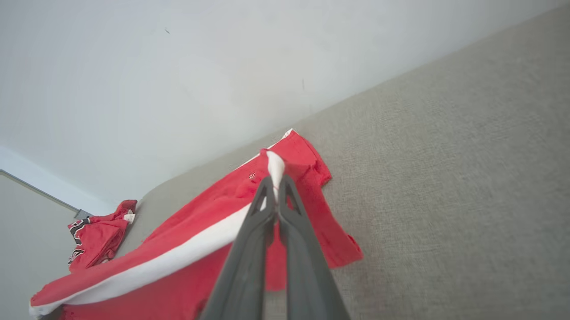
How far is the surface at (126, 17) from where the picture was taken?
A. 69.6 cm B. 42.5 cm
B.
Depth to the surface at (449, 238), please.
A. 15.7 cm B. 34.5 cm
A.
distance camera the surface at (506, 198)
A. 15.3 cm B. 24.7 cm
A.
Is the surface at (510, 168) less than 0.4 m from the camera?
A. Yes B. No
A.
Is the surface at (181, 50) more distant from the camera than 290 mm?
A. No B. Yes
B.
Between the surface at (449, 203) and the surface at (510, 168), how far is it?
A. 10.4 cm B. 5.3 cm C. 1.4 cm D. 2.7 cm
B.
